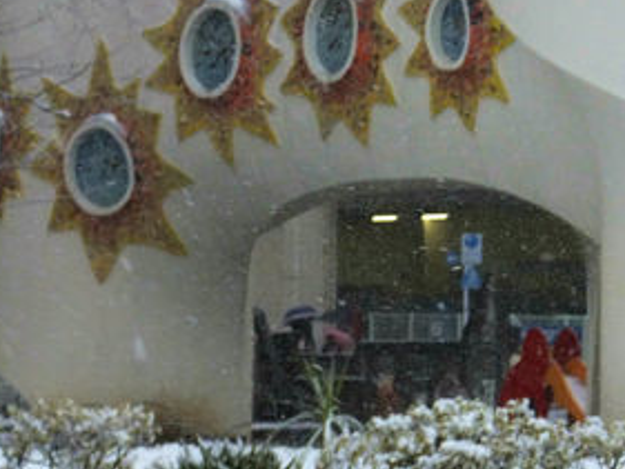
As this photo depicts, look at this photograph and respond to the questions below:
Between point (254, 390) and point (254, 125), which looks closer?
point (254, 125)

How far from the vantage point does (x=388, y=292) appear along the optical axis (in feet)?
132

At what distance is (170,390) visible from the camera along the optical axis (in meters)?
27.5

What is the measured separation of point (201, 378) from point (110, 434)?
10510mm

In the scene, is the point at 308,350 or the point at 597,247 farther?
the point at 308,350

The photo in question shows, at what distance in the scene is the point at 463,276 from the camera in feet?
115

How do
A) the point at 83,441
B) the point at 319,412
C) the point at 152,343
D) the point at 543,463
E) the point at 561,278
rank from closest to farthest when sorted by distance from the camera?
the point at 543,463 < the point at 83,441 < the point at 319,412 < the point at 152,343 < the point at 561,278

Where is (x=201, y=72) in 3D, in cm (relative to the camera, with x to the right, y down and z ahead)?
(-134, -196, 2616)

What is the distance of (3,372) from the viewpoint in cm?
2880

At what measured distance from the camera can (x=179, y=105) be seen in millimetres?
26448

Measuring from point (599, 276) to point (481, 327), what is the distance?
8529 mm

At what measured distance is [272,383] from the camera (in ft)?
105

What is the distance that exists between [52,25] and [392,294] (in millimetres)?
13694

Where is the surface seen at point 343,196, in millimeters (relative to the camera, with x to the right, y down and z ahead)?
(387, -469, 26825)

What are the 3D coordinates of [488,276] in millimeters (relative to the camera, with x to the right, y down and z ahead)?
(2895, 699, 35518)

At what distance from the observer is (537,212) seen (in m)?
37.0

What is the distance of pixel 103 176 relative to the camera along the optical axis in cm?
2744

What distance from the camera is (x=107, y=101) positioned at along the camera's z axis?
27.3 metres

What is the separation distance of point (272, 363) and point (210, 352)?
4.26 m

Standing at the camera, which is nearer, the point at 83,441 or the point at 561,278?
the point at 83,441

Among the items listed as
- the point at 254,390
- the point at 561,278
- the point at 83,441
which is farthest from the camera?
the point at 561,278

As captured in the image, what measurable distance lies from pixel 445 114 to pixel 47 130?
7236 millimetres

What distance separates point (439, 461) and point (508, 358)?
18728 mm
